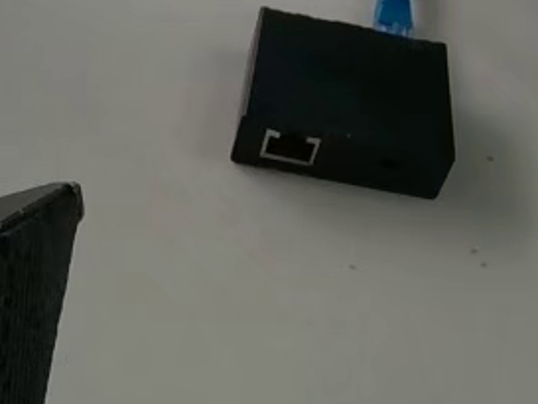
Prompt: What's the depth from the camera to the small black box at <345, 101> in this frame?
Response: 20.9 centimetres

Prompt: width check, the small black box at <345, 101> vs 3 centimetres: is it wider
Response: Yes

